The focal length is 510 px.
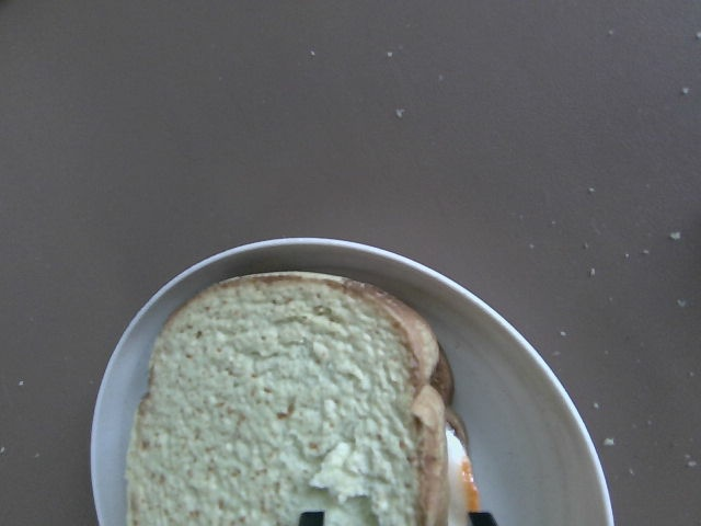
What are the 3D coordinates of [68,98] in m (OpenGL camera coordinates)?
(-0.134, 0.077, -0.239)

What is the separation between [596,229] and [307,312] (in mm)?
103

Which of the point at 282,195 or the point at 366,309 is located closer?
the point at 366,309

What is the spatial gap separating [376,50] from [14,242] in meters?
0.20

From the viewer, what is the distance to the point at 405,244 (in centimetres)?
19.4

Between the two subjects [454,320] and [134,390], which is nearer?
[454,320]

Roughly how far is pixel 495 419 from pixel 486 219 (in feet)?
0.24

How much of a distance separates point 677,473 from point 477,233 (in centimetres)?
10.6

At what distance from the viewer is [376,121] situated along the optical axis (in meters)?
0.19

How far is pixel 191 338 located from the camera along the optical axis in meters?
0.17

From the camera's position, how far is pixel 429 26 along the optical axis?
0.19 m

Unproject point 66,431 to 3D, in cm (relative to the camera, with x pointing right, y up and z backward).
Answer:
(-14.4, -8.6, -25.6)

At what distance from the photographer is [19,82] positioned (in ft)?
0.81

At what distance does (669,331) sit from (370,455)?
10.8 centimetres

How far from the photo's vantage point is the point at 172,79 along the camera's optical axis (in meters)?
0.22

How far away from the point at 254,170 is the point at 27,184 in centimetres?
12.6

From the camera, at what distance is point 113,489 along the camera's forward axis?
21.5 centimetres

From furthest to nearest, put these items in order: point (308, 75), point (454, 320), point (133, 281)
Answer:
point (133, 281), point (308, 75), point (454, 320)

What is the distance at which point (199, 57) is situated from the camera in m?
0.22

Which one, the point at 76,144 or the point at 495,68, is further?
the point at 76,144

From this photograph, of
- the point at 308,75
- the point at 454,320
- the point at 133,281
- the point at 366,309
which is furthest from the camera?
the point at 133,281

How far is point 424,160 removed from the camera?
190mm

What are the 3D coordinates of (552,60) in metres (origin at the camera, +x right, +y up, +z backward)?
(0.069, 0.069, -0.174)
